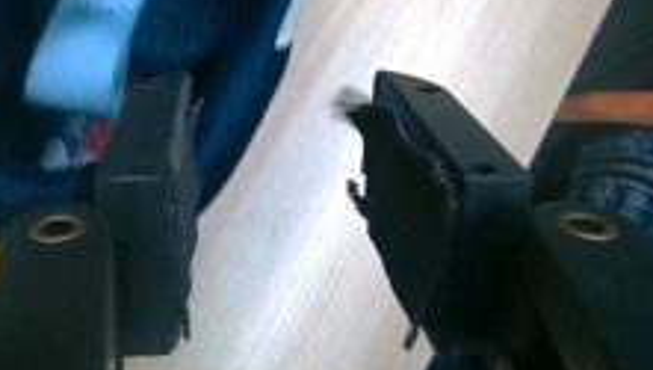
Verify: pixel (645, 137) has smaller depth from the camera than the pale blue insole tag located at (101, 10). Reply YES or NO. NO
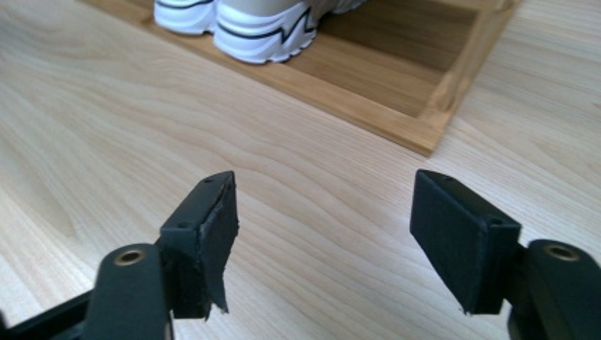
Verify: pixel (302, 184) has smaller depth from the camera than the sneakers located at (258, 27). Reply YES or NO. YES
